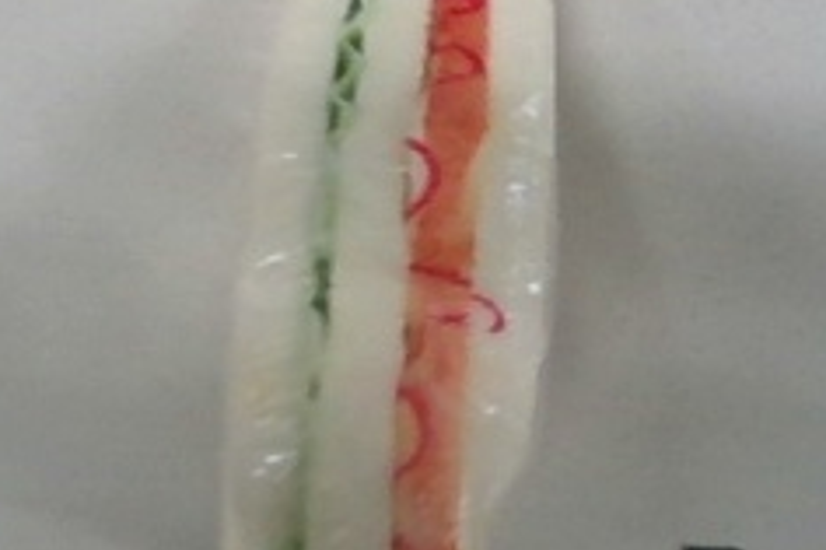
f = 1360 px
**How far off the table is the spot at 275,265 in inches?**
Around 2.6 inches.

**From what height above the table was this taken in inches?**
Around 10.6 inches.

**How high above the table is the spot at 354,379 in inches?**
Around 3.0 inches.

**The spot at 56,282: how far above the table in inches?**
Around 0.0 inches.

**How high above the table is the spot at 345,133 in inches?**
Around 2.4 inches.

